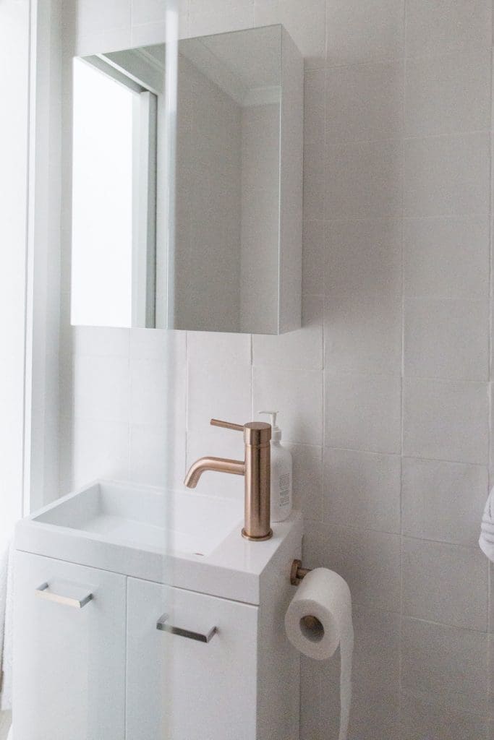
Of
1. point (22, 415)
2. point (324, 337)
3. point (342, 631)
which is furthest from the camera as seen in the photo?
point (324, 337)

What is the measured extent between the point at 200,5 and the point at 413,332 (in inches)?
35.2

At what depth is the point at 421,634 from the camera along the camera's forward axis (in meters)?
1.17

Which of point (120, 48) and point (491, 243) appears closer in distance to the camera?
point (120, 48)

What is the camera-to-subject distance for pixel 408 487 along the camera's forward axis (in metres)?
1.16

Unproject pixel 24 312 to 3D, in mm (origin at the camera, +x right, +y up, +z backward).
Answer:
(-157, 41, -387)

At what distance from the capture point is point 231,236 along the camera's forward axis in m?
1.06

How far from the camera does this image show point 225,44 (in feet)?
3.48

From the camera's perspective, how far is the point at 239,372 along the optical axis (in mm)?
1268

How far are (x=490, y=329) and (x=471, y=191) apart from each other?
28cm

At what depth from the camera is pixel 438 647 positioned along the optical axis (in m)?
1.15

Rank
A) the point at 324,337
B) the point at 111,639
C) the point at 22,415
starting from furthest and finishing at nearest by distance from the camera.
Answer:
the point at 324,337 > the point at 111,639 > the point at 22,415

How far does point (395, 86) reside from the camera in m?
1.12

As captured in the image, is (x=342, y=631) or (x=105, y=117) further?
(x=342, y=631)

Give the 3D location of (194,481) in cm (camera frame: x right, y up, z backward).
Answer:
(-10, -22, -109)

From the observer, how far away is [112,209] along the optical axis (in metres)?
0.46

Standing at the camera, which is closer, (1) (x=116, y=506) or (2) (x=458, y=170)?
(1) (x=116, y=506)

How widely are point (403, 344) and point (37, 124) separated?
90cm

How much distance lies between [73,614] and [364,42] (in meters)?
1.18

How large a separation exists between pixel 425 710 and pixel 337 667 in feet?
0.65

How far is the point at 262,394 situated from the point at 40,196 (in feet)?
2.93

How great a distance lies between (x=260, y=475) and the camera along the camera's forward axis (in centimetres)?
111

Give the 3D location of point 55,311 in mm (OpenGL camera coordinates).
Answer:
(-145, 44, -416)
